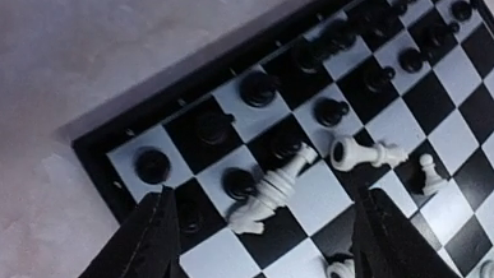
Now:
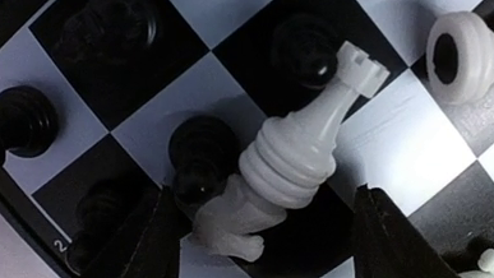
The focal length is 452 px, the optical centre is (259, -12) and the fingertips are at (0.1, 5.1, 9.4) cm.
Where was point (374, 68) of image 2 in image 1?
[312, 151]
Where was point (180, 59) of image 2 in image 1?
[231, 146]
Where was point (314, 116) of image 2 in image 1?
[290, 168]
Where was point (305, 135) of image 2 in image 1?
[287, 174]
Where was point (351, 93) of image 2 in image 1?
[304, 160]
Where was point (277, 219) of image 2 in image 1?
[273, 212]
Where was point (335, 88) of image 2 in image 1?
[299, 157]
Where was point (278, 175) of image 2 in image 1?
[278, 190]
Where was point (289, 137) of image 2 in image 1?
[281, 174]
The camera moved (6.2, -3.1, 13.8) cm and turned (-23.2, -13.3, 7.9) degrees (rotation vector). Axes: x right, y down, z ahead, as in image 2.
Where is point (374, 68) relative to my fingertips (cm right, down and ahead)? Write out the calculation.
Match in image 1: (312, 151)
Lens distortion: too large to triangulate
Estimated depth ≈ 8.2 cm
Right of the camera = (x − centre x) × depth ÷ focal length = (374 − 259) × 8.2 ÷ 452 = 2.1 cm
Down from the camera = (y − centre y) × depth ÷ focal length = (68 − (-12)) × 8.2 ÷ 452 = 1.5 cm
From the fingertips = (right, down, depth) − fingertips = (2.1, 1.5, 8.2) − (0.1, 5.1, 9.4) = (2.0, -3.6, -1.2) cm
If I closed now, would that point be between the fingertips? no
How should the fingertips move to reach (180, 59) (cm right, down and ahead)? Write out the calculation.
Match in image 1: (231, 146)
Lens distortion: small
Without the rotation = (231, 146) rotated by (23.2, 13.3, -7.9) degrees = (345, -47)
Disparity in x = 345 − 180 = 165 px
Pixels from centre = 345 − 259 = 86 px
Depth = (focal length × move right − pixels from centre × move ahead) ÷ disparity = (452 × 6.2 − 86 × 13.8) ÷ 165 = (2802.4 − 1186.8) ÷ 165 = 1615.6 ÷ 165 = 9.8 cm
Right of the camera = (x − centre x) × depth ÷ focal length = (180 − 259) × 9.8 ÷ 452 = -1.7 cm
Down from the camera = (y − centre y) × depth ÷ focal length = (59 − (-12)) × 9.8 ÷ 452 = 1.5 cm
From the fingertips = (right, down, depth) − fingertips = (-1.7, 1.5, 9.8) − (0.1, 5.1, 9.4) = (-1.8, -3.6, 0.4) cm
If I closed now, would that point be between the fingertips? no
